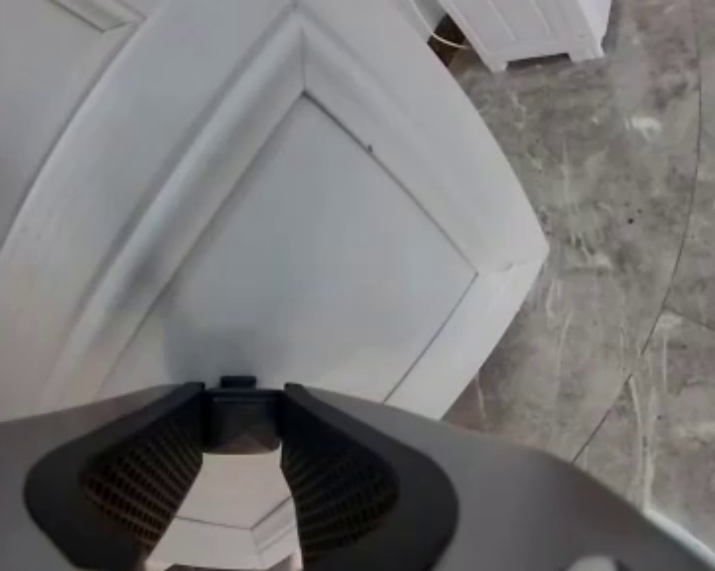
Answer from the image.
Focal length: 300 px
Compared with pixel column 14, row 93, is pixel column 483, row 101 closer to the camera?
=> No
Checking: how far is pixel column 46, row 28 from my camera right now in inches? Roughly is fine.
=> 3 in
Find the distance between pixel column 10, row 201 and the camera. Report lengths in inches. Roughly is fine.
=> 4 in
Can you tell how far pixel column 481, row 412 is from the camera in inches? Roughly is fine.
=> 15 in
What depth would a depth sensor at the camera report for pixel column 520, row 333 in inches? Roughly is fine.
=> 15 in
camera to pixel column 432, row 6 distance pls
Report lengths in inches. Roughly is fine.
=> 26 in
